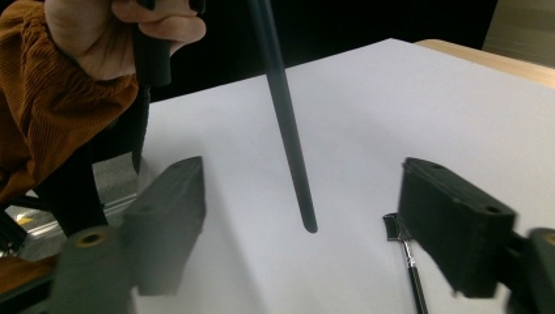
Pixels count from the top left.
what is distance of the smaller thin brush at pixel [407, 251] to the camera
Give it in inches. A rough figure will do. About 8 in
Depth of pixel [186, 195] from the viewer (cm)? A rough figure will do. About 8 cm
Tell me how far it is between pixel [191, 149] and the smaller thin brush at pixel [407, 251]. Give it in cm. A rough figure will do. About 27 cm
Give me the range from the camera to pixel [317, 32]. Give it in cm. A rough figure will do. About 90 cm
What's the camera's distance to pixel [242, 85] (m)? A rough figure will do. About 0.50 m
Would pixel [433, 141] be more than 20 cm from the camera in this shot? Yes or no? Yes
